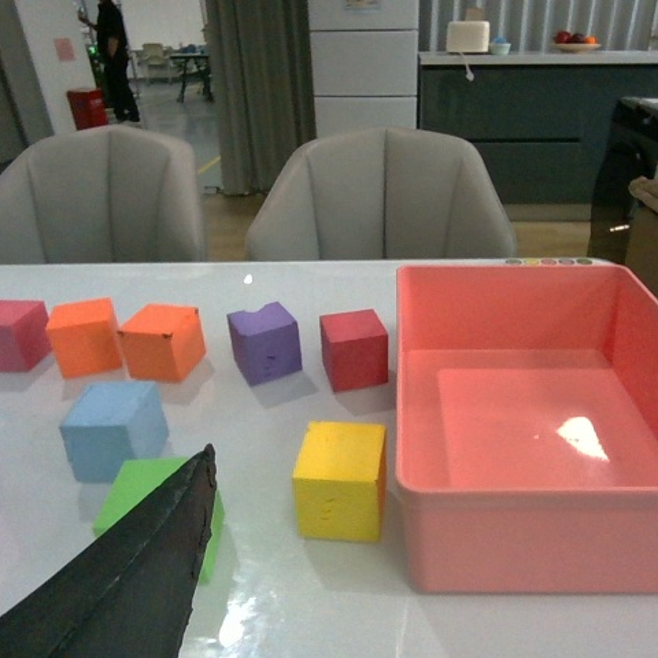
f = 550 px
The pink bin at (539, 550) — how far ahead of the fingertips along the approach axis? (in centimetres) The pink bin at (539, 550) is 14.7cm ahead.
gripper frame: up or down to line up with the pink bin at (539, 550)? It's down.
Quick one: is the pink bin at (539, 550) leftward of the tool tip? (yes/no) no
